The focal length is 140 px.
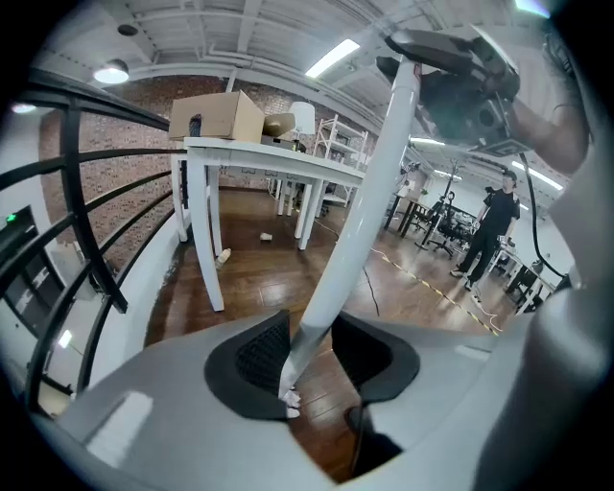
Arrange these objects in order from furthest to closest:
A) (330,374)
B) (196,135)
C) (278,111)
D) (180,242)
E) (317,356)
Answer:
(278,111)
(180,242)
(317,356)
(330,374)
(196,135)

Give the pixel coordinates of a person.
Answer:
[494,225]

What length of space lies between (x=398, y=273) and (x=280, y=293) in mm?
1244

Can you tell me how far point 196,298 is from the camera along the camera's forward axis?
0.666 m

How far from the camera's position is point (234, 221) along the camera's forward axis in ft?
5.321

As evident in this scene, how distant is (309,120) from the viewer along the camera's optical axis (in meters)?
0.759

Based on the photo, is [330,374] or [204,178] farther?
[330,374]

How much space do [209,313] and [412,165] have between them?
284.3cm

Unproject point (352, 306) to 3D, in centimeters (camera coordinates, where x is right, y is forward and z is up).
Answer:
(29.3, 88.3, -43.7)

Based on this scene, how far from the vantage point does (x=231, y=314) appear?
0.660 metres

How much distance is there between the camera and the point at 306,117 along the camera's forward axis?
0.739 m

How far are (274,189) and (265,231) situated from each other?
2.031m

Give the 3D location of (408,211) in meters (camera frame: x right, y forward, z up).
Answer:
(2.159, 2.736, 0.622)

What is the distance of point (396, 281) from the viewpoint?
124.5 centimetres

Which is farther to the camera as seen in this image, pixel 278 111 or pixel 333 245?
pixel 278 111

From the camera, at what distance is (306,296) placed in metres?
0.891

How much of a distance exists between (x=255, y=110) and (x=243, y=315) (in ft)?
2.929

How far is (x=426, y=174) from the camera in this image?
5026 mm
